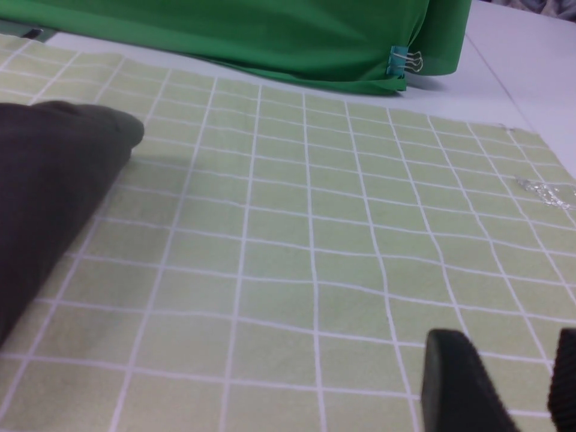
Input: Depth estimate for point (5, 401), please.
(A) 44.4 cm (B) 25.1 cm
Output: (B)
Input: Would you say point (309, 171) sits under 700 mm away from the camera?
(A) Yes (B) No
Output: (A)
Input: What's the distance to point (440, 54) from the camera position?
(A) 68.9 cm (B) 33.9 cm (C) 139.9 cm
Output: (A)
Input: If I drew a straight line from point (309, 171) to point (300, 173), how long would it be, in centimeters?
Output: 1.0 cm
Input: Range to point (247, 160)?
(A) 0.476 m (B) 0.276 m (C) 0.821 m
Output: (A)
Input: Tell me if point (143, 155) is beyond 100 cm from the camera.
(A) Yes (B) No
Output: (B)
